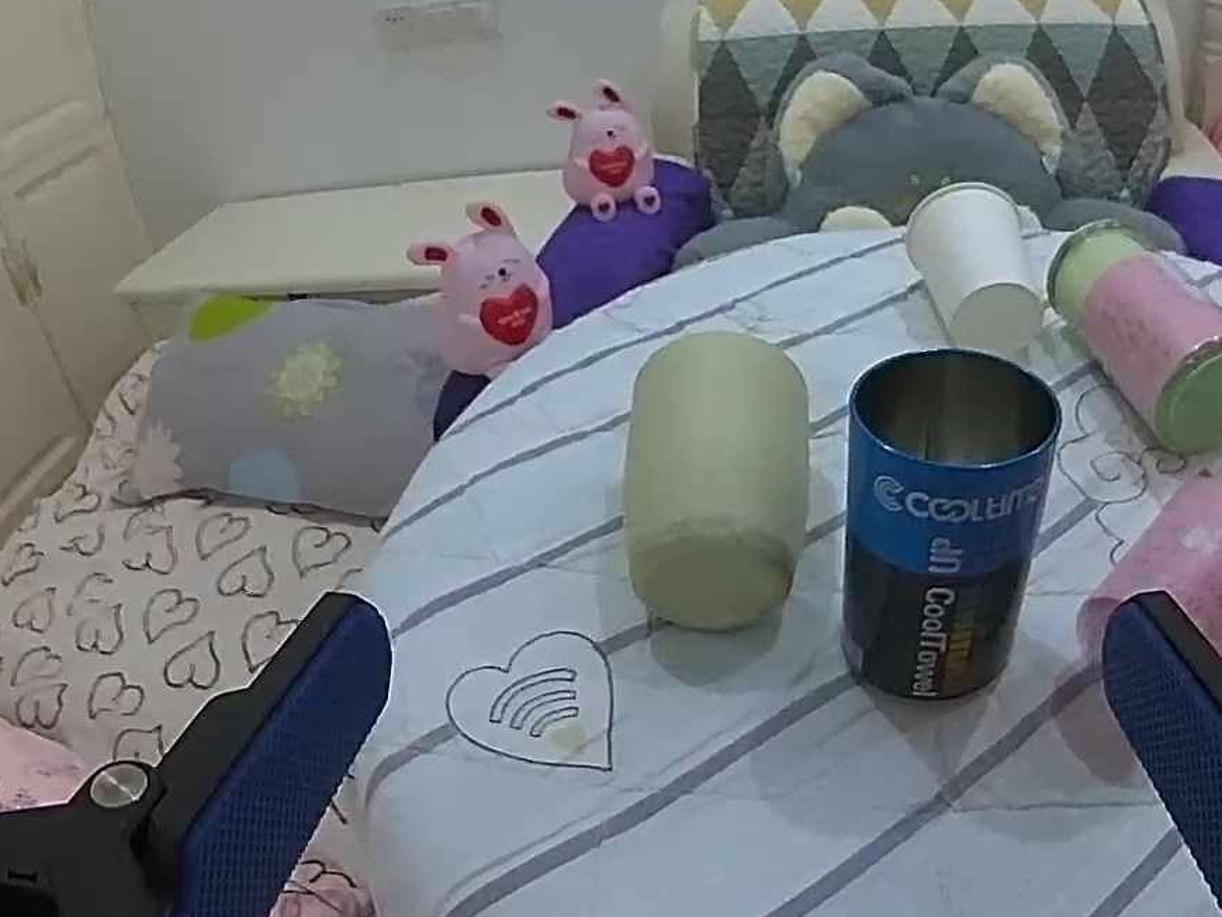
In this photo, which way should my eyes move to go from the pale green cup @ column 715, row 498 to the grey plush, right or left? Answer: right
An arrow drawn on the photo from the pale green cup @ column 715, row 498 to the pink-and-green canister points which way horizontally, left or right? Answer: right
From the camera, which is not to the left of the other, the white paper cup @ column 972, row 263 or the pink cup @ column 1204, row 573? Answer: the pink cup
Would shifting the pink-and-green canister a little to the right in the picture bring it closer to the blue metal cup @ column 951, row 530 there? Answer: no
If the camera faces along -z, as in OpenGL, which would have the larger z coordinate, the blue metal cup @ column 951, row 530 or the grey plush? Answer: the blue metal cup
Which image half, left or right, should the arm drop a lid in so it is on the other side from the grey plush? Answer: left
